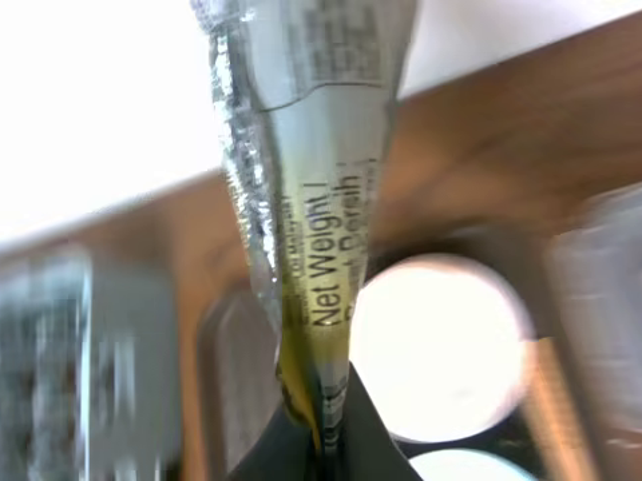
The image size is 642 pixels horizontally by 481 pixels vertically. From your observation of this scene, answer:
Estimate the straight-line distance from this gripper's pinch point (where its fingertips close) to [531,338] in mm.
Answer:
273

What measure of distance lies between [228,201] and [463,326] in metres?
0.26

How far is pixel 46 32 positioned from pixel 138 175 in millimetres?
185

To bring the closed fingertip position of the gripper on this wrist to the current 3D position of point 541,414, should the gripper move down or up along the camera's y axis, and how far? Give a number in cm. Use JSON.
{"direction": "down", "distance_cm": 8.8}

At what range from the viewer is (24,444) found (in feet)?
1.45

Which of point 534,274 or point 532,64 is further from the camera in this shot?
point 532,64

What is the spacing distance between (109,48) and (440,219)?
0.913ft

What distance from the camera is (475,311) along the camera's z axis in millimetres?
304

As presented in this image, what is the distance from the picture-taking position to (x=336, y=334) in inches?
2.77

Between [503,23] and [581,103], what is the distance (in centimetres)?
9.2

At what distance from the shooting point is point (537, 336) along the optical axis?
1.039 feet

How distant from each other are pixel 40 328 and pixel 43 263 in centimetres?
9.2

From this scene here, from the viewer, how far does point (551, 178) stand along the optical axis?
34.5cm

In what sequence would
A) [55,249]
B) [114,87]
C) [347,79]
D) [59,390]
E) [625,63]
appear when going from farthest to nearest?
[55,249] → [59,390] → [625,63] → [114,87] → [347,79]

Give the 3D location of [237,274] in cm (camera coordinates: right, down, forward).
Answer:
(-8.1, 3.3, 42.0)

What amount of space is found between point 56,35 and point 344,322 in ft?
0.98

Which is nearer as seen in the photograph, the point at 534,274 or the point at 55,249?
the point at 534,274

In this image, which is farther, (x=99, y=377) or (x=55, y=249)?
(x=55, y=249)

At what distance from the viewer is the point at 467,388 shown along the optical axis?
292mm

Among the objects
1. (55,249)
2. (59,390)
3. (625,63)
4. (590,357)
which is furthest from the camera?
(55,249)

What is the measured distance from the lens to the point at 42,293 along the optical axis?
38.7 cm

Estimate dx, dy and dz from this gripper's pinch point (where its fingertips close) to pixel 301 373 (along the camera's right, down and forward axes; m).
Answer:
(-0.003, -0.012, -0.022)

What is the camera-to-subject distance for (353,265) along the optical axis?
70 millimetres

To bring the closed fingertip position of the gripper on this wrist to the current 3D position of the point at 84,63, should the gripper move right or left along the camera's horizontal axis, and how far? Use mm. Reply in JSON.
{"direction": "left", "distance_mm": 162}

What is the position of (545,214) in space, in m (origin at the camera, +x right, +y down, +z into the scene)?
(0.176, -0.021, 0.339)

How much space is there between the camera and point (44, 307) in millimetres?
439

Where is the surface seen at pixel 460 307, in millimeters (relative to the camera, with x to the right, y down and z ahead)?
(99, 48, 309)
